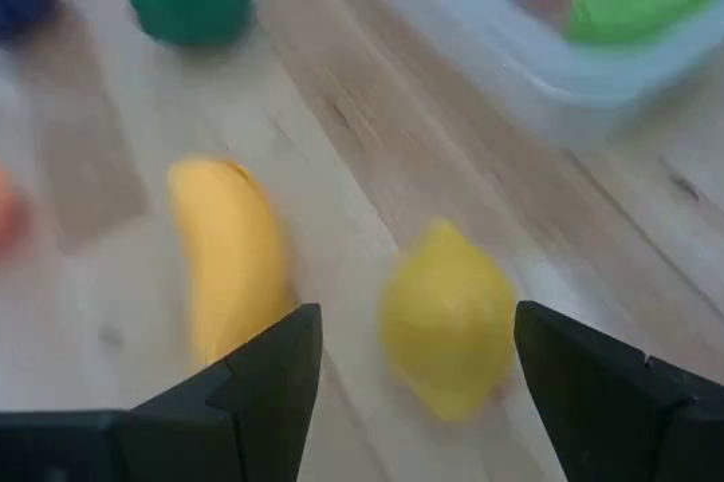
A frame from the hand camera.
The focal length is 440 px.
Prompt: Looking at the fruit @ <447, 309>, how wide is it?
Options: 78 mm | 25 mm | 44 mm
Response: 44 mm

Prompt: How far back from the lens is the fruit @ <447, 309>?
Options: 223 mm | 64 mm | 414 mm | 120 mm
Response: 120 mm

